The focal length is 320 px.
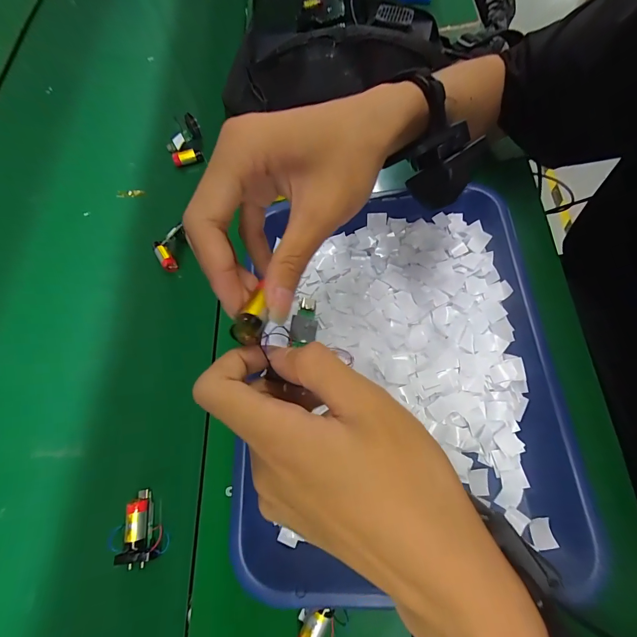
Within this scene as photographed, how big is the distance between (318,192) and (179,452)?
0.402 metres

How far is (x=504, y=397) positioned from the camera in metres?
0.260

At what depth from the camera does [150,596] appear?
0.322m

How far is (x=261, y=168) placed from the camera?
143 mm

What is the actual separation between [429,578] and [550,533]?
6.82 inches

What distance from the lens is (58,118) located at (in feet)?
3.937

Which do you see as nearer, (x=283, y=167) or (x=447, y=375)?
(x=283, y=167)

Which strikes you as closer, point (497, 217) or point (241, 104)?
point (497, 217)

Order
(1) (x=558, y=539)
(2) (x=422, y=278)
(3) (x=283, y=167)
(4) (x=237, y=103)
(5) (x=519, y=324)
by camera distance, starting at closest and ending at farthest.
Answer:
(3) (x=283, y=167) → (1) (x=558, y=539) → (5) (x=519, y=324) → (2) (x=422, y=278) → (4) (x=237, y=103)

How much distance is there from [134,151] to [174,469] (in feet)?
4.997

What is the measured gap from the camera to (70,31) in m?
1.004

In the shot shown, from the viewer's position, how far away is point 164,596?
1.060 ft

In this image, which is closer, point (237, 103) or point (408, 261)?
point (408, 261)

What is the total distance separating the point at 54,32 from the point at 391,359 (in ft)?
4.807

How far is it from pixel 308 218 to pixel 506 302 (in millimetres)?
209

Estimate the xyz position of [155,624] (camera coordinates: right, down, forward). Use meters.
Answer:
(-0.154, 0.288, 0.304)

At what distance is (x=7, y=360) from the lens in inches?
38.46

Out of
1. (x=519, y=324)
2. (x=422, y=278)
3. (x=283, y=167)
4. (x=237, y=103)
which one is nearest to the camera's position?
(x=283, y=167)

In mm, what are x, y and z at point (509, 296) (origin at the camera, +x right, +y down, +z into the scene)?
(164, -19, 278)

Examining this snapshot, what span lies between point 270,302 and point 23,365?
4.036ft

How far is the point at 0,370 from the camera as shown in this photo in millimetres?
966

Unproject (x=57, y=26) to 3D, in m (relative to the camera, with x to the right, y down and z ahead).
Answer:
(-0.795, -0.891, 0.985)

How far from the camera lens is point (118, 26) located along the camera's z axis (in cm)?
100.2
